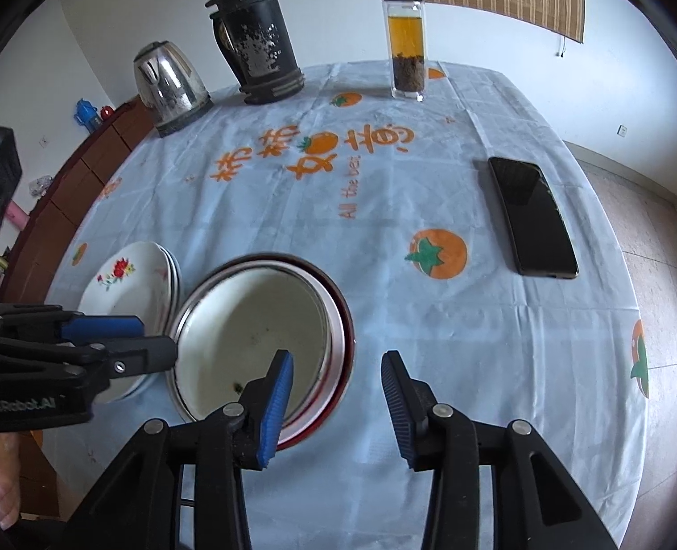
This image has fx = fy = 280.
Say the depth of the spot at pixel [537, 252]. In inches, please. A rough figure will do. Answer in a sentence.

I'd say 8 in.

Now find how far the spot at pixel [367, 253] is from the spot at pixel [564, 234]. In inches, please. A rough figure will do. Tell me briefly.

About 8 in, straight-line.

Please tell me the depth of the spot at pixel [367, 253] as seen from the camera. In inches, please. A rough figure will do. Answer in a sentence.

The camera is 9 in from the spot at pixel [367, 253].

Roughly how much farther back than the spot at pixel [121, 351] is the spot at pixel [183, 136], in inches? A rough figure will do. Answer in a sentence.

The spot at pixel [183, 136] sits 15 in further back.

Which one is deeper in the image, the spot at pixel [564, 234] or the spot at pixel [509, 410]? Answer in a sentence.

The spot at pixel [564, 234] is the farther one.

